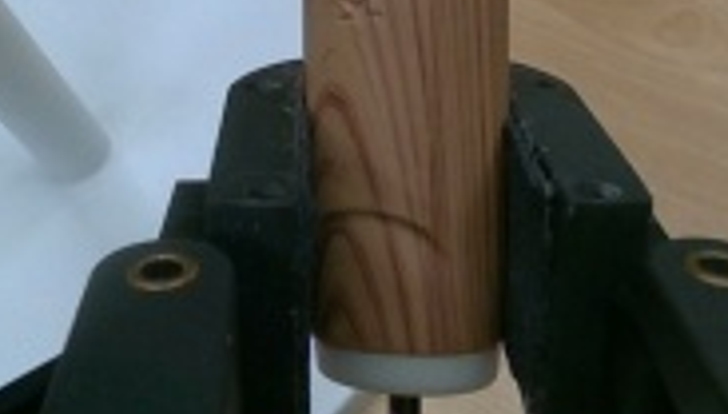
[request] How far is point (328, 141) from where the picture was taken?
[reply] 0.092 meters
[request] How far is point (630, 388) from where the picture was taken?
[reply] 0.079 meters
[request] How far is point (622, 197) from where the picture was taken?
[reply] 0.077 meters
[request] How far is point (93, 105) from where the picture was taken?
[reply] 0.248 meters
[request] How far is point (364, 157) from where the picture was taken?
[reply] 0.090 meters
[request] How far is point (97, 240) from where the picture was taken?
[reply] 0.229 meters
